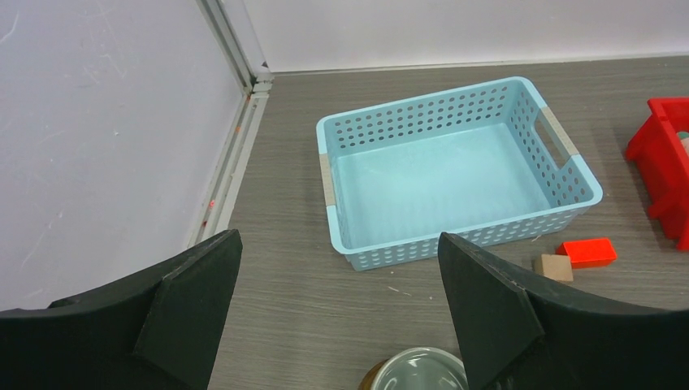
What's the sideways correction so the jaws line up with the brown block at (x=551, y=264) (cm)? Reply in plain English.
Seen from the wrist camera, the brown block at (x=551, y=264) is offset from the fingertips by 23.6 cm to the right.
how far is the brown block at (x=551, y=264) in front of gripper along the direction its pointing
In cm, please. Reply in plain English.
The forward distance from the fingertips along the tool axis to the brown block at (x=551, y=264) is 11.0 cm.
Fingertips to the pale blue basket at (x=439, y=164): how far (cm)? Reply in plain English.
The pale blue basket is located 39.8 cm from the end effector's fingertips.
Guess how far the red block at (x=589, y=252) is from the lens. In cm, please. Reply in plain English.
The red block at (x=589, y=252) appears at a camera distance of 39.5 cm.
